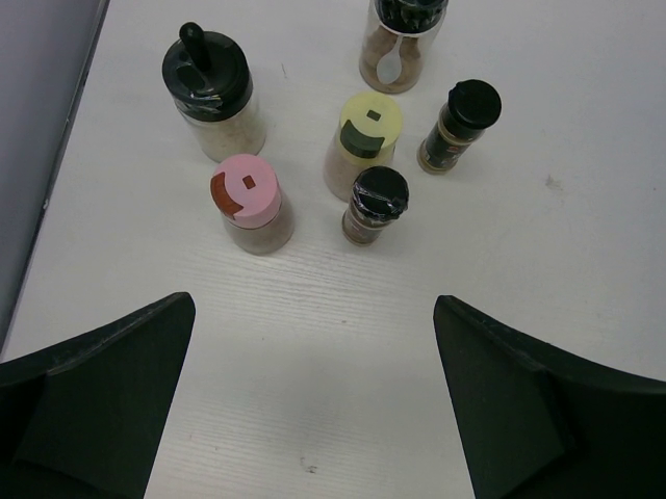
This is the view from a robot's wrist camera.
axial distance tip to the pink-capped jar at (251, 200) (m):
0.124
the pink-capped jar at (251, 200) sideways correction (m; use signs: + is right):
-0.048
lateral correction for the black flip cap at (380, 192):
right
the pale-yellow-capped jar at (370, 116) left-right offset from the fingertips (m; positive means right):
0.035
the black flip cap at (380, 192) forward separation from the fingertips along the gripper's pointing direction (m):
0.133
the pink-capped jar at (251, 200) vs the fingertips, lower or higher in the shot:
higher
